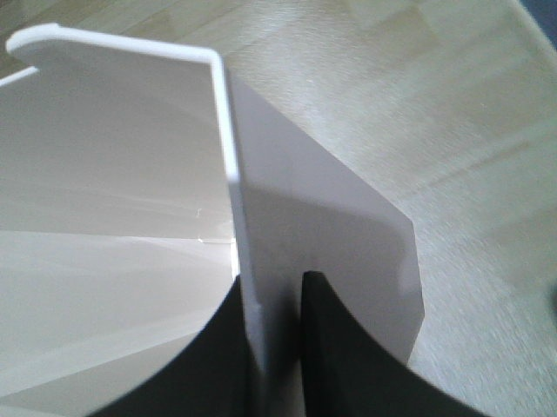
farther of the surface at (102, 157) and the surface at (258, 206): the surface at (102, 157)
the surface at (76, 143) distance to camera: 264 millimeters
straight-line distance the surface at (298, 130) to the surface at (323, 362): 89 millimeters
